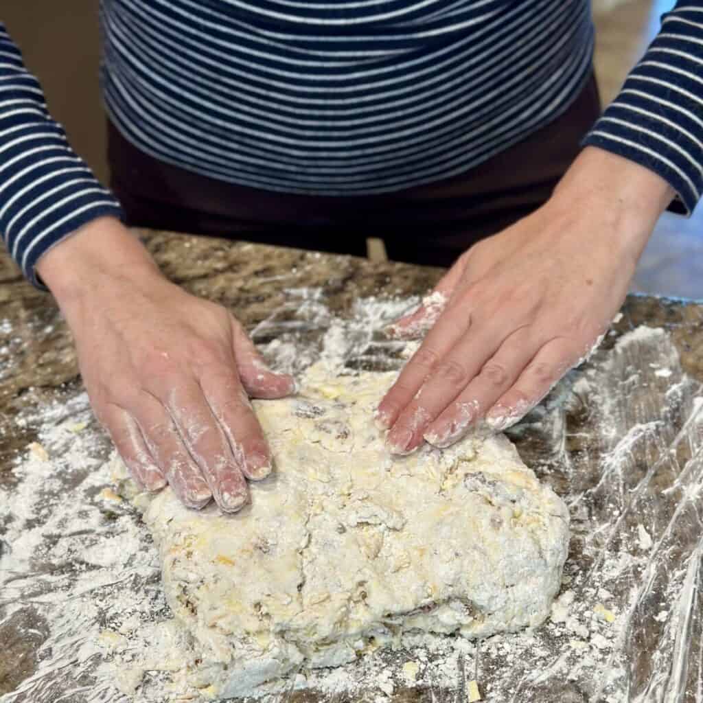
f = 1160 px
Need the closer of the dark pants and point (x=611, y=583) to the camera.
point (x=611, y=583)
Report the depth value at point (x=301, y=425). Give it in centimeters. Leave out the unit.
72.1
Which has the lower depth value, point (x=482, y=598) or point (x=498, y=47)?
point (x=482, y=598)
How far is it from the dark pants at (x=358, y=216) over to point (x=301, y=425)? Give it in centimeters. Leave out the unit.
23.6
